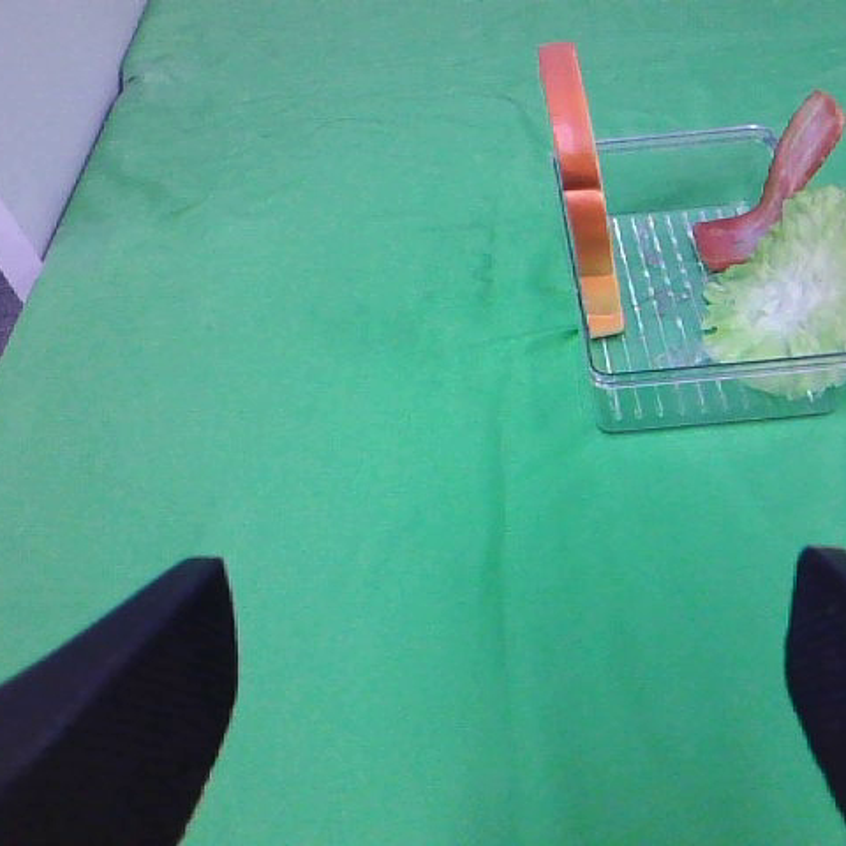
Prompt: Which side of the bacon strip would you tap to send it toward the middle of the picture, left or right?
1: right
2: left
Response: 1

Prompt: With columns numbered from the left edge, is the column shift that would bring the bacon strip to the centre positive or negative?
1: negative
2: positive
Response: 1

